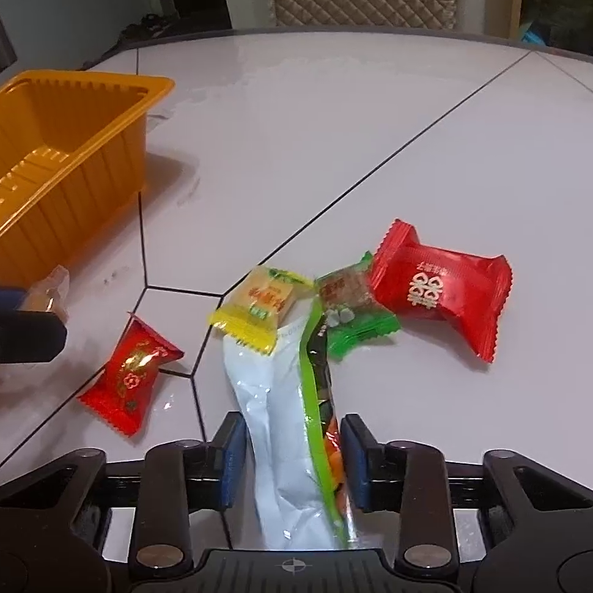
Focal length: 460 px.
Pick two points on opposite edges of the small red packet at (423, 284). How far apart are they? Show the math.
True size ≈ 6.1 cm
Opposite edges: (371, 266), (501, 311)
Apparent size = √((501 - 371)² + (311 - 266)²) = 138 px
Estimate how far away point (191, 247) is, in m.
0.247
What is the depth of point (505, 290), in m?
0.184
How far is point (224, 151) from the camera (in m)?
0.296
